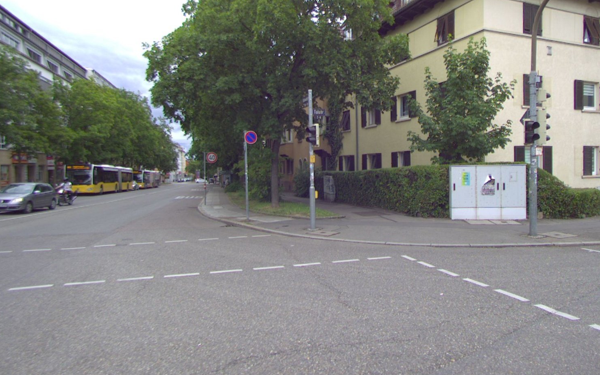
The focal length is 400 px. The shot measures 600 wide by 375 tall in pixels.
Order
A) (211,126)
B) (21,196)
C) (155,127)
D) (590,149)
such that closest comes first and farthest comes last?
(590,149) → (21,196) → (211,126) → (155,127)

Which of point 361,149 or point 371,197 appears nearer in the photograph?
point 371,197

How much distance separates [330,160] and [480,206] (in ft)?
57.9

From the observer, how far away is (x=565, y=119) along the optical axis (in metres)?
17.0

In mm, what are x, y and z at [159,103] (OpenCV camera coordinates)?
(-5221, -3015, 15367)

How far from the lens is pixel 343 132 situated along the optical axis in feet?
90.3

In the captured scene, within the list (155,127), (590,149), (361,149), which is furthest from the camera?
(155,127)

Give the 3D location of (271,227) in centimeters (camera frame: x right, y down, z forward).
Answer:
(-82, 116, 1218)

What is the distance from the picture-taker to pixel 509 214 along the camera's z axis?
12.4 m

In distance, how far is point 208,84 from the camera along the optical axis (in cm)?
1478

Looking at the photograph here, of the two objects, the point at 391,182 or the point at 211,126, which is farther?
the point at 211,126

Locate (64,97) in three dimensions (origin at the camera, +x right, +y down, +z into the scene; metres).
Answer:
(-26.61, -9.79, 47.25)

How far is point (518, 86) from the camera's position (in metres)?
16.0

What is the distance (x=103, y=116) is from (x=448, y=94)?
47.8 metres

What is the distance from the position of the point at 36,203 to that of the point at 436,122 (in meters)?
19.5

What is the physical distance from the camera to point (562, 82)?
16.9 metres

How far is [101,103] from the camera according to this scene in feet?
164

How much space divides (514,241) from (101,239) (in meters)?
10.4

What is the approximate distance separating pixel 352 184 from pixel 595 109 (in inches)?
460

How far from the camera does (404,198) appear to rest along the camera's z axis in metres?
14.3

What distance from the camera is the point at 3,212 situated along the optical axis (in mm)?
21277

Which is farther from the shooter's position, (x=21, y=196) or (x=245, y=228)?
(x=21, y=196)

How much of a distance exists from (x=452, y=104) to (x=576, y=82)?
8881 mm
